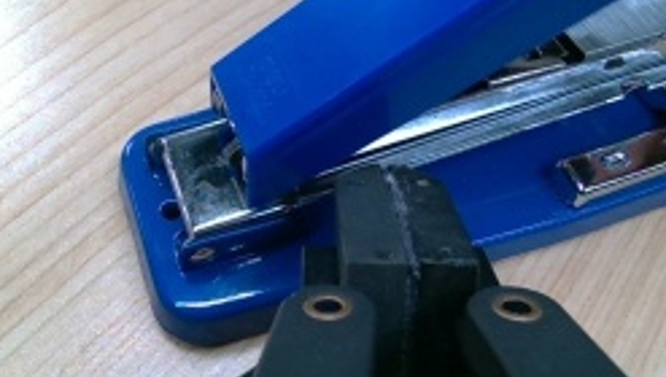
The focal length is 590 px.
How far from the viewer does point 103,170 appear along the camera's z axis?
130 mm

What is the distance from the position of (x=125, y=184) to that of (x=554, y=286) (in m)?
0.09

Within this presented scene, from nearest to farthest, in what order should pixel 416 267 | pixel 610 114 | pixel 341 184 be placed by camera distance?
pixel 416 267
pixel 341 184
pixel 610 114

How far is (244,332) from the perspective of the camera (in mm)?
107

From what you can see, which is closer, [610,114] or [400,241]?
[400,241]

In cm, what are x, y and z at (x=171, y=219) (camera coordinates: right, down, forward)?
(-3.2, 0.6, 11.3)

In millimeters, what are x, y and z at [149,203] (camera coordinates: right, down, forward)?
(-36, 3, 114)

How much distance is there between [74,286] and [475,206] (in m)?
0.08

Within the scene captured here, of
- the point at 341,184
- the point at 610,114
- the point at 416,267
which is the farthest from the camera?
the point at 610,114

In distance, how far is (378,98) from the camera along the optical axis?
0.09 m

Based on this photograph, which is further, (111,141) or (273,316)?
(111,141)

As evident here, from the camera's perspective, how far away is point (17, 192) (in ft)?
0.41

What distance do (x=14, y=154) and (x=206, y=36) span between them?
58mm

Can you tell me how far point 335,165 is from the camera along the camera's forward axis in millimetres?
98

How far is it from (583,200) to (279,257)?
0.209 ft

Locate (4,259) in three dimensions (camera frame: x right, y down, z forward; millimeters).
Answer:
(-66, 14, 115)

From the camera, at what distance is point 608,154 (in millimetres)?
124

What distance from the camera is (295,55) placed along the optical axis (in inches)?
3.87

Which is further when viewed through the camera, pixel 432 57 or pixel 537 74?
pixel 537 74

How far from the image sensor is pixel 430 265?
0.06 meters

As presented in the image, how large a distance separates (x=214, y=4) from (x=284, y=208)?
0.09 meters

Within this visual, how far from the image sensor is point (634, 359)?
0.11m

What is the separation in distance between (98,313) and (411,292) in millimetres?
71
